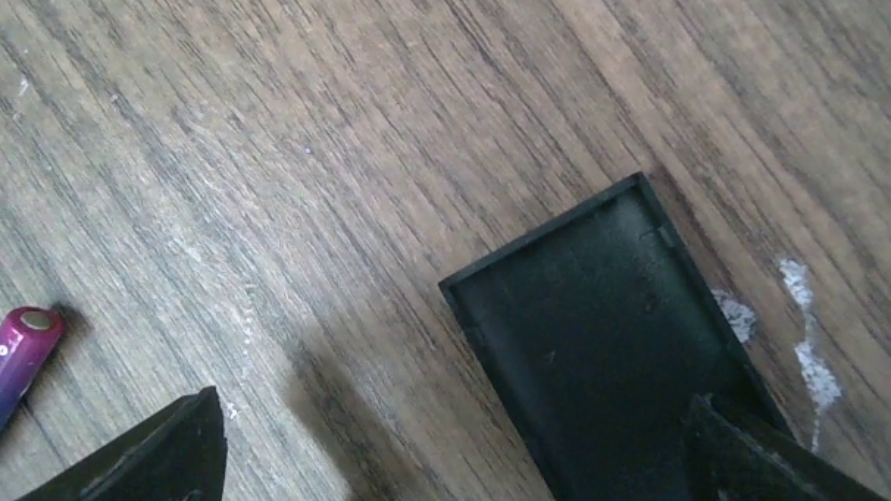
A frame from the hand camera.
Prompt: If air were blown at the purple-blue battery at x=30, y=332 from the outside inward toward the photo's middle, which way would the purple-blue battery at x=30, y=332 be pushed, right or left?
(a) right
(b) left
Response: a

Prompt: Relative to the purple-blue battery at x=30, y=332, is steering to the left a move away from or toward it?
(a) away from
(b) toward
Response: b

